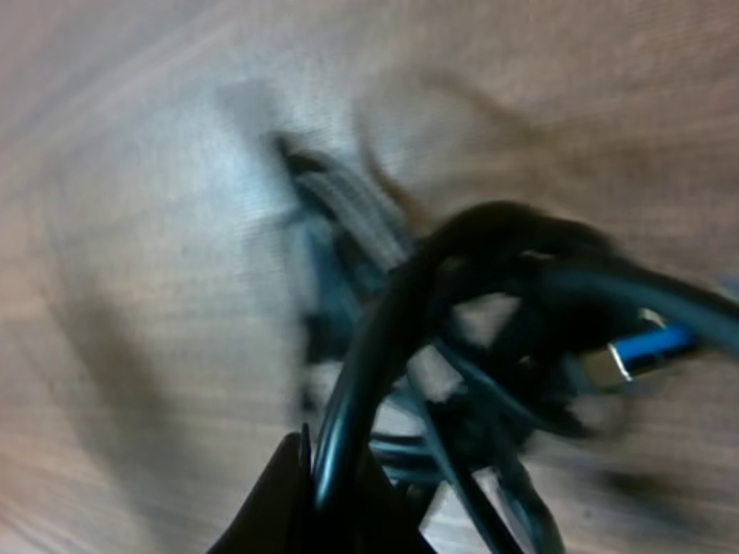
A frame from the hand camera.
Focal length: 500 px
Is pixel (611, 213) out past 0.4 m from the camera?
No
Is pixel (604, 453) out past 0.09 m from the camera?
Yes
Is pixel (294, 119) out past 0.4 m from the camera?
No
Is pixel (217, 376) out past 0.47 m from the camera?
No
